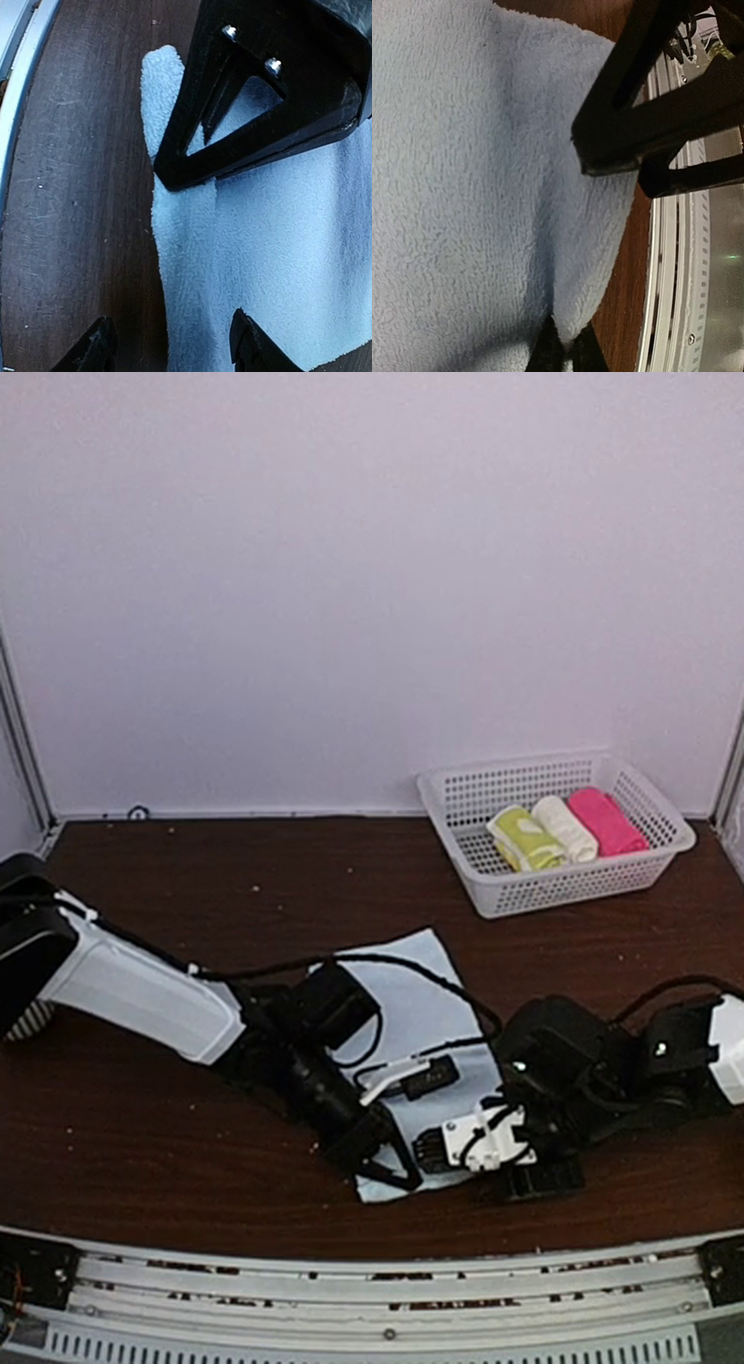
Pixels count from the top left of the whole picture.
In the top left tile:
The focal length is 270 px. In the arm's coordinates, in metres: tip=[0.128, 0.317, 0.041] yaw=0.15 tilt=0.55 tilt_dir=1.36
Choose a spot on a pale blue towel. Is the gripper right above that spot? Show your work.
Pale blue towel: pixel (292, 237)
Spot straight below the gripper: (167, 317)
Offset right in the picture ~ 0.068 m
Offset up in the picture ~ 0.031 m
Picture right, in the arm's axes = (cos(yaw), sin(yaw)) = (cos(0.15), sin(0.15)) = (0.989, 0.149)
Picture up, in the arm's axes = (-sin(yaw), cos(yaw)) = (-0.149, 0.989)
Move = offset right * picture right + offset up * picture up = 0.068 * (0.989, 0.149) + 0.031 * (-0.149, 0.989) = (0.063, 0.041) m
Target = tip + move = (0.128, 0.317) + (0.063, 0.041) = (0.191, 0.358) m
Distance to move = sqrt(0.063**2 + 0.041**2) = 0.075 m
Lined up (within 0.02 m)? 0.075 >= 0.02, so no
